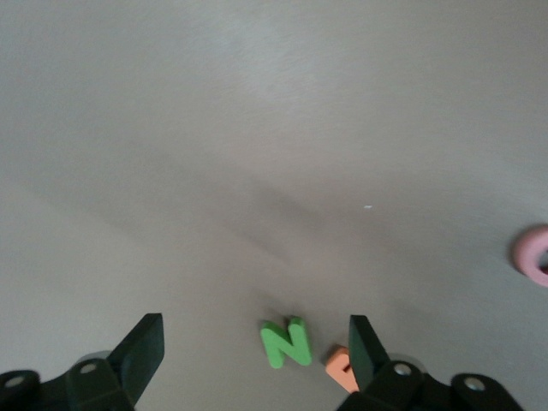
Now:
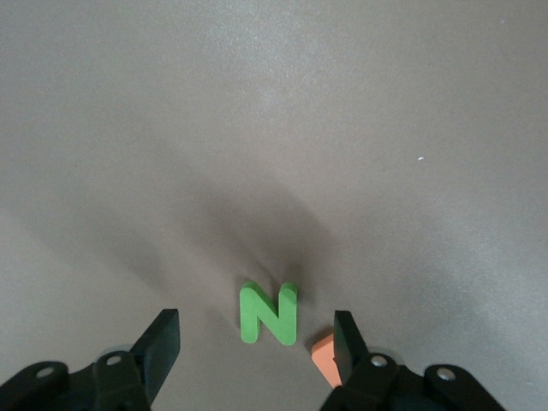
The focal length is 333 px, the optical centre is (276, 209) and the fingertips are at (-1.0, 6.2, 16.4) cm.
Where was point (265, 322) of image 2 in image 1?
[284, 351]
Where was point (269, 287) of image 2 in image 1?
[282, 323]
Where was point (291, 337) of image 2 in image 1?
[307, 358]
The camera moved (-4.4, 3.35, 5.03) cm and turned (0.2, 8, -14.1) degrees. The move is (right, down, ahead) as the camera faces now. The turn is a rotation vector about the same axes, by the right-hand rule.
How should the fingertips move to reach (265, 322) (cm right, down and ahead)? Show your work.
In image 1: (284, 351)
Lens distortion: small
Corrected for the turn = (284, 351) rotated by (-0.2, -8, 14.1) degrees = (202, 346)
Disparity in x = 202 − 265 = -63 px
Pixels from centre = 202 − 276 = -74 px
Depth = (focal length × move right − pixels from centre × move ahead) ÷ disparity = (333 × (-4.4) − (-74) × 5.03) ÷ (-63) = (-1465.2 − (-372.22)) ÷ (-63) = -1092.98 ÷ (-63) = 17.3 cm
Right of the camera = (x − centre x) × depth ÷ focal length = (265 − 276) × 17.3 ÷ 333 = -0.6 cm
Down from the camera = (y − centre y) × depth ÷ focal length = (322 − 209) × 17.3 ÷ 333 = 5.9 cm
From the fingertips = (right, down, depth) − fingertips = (-0.6, 5.9, 17.3) − (-1.0, 6.2, 16.4) = (0.4, -0.3, 0.9) cm
Would closing now pinch that exact spot? maybe
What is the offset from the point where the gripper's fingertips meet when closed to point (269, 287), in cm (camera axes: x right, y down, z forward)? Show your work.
In image 1: (282, 323)
Lens distortion: small
Corrected for the turn = (282, 323) rotated by (-0.2, -8, 14.1) degrees = (207, 318)
Disparity in x = 207 − 269 = -62 px
Pixels from centre = 207 − 276 = -69 px
Depth = (focal length × move right − pixels from centre × move ahead) ÷ disparity = (333 × (-4.4) − (-69) × 5.03) ÷ (-62) = (-1465.2 − (-347.07)) ÷ (-62) = -1118.13 ÷ (-62) = 18.0 cm
Right of the camera = (x − centre x) × depth ÷ focal length = (269 − 276) × 18.0 ÷ 333 = -0.4 cm
Down from the camera = (y − centre y) × depth ÷ focal length = (287 − 209) × 18.0 ÷ 333 = 4.2 cm
From the fingertips = (right, down, depth) − fingertips = (-0.4, 4.2, 18.0) − (-1.0, 6.2, 16.4) = (0.6, -2.0, 1.6) cm
Would closing now pinch that exact spot? no
